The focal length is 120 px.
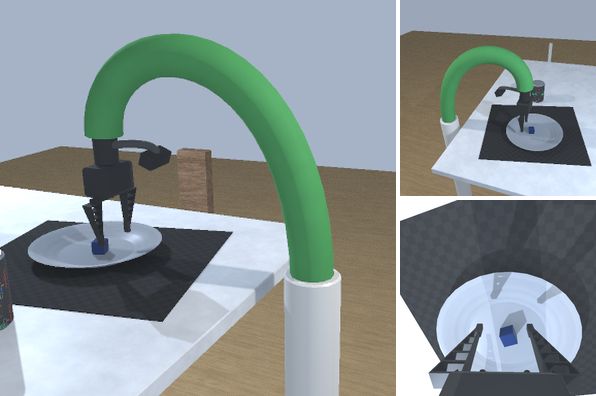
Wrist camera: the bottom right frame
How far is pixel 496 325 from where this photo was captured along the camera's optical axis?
216mm

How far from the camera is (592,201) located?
142 mm

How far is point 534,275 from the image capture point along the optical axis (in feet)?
0.594

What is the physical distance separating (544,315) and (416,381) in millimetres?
361

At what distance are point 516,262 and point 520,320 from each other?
0.100 m

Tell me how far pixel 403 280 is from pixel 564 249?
0.264 metres

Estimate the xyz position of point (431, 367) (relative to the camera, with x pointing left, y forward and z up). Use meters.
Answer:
(0.157, 0.281, -0.165)

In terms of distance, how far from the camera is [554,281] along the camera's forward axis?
0.182m

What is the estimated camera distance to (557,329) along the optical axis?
20.2 cm

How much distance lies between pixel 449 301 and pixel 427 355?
17.1cm

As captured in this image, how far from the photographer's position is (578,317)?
176 millimetres

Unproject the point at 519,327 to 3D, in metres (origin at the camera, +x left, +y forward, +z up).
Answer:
(-0.041, 0.214, -0.055)

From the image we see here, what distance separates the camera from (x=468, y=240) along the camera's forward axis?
0.562 feet

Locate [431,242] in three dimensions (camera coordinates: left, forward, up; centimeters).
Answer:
(9.9, 17.6, 8.3)

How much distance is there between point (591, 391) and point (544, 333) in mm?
213

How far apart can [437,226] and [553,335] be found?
0.259 meters

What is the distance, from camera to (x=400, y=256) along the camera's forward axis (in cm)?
18.8

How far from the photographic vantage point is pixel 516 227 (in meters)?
0.160
